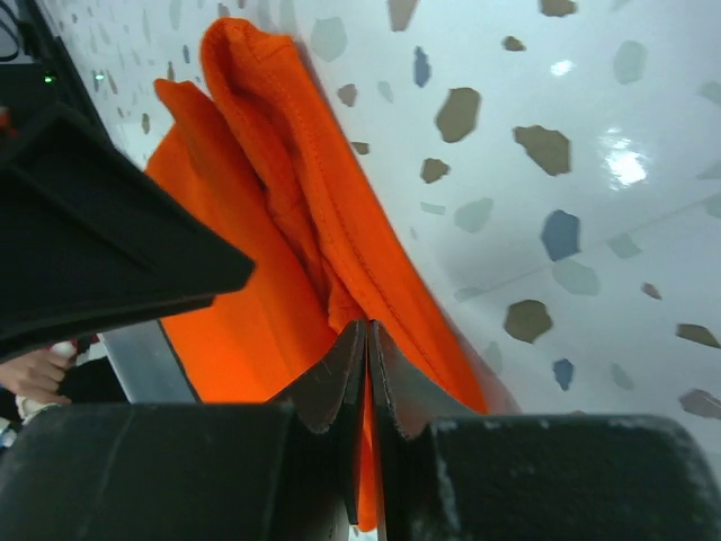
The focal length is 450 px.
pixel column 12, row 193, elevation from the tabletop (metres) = 0.111
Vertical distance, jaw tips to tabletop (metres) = 0.038
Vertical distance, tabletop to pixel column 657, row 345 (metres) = 0.000
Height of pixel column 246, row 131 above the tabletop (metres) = 0.023
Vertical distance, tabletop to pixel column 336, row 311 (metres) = 0.016
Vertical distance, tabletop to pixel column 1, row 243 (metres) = 0.118
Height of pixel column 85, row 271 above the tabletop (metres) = 0.101
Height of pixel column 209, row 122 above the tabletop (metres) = 0.028
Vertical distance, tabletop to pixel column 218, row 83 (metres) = 0.027
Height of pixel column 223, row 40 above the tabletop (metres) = 0.022
